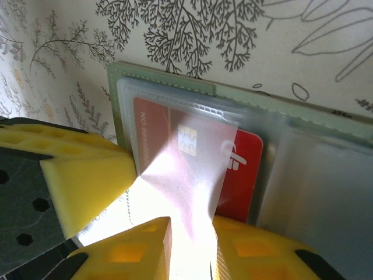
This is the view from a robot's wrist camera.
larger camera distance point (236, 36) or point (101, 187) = point (101, 187)
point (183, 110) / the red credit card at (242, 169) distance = 29 mm
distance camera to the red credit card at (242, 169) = 75 mm
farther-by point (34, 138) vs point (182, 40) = 22 mm
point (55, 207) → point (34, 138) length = 34 mm
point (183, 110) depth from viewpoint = 82 mm
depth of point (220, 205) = 88 mm
